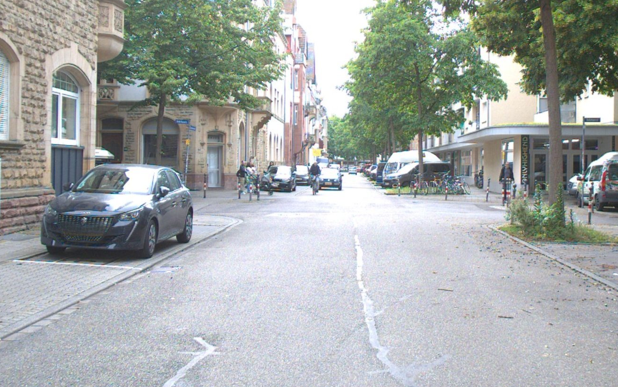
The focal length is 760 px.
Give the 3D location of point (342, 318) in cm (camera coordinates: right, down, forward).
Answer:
(34, 119, 768)

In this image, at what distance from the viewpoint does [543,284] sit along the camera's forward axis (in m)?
9.80

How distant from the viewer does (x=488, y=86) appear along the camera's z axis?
40806mm

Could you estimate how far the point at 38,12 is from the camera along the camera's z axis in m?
15.8

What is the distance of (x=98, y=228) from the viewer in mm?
11871

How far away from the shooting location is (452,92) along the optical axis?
4154cm

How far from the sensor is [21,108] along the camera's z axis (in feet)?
49.7

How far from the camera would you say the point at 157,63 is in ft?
99.5

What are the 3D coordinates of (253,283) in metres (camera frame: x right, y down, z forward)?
(-0.72, 1.11, 10.04)

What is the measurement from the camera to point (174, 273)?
10997mm

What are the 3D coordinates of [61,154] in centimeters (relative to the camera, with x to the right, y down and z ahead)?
(-568, -86, 1767)

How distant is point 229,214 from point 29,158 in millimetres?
9170

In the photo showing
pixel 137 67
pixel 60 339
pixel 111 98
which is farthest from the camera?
pixel 111 98

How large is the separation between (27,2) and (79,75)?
3.41 meters

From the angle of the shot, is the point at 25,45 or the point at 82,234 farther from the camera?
the point at 25,45

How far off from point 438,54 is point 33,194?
29210mm

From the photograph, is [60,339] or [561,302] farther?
[561,302]

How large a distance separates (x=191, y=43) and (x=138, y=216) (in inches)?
760

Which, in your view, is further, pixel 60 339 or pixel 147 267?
pixel 147 267

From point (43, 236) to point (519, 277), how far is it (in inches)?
352

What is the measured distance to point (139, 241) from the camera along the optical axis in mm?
12039

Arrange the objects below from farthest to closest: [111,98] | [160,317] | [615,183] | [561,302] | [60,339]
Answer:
1. [111,98]
2. [615,183]
3. [561,302]
4. [160,317]
5. [60,339]

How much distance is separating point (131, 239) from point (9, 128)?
4.61m
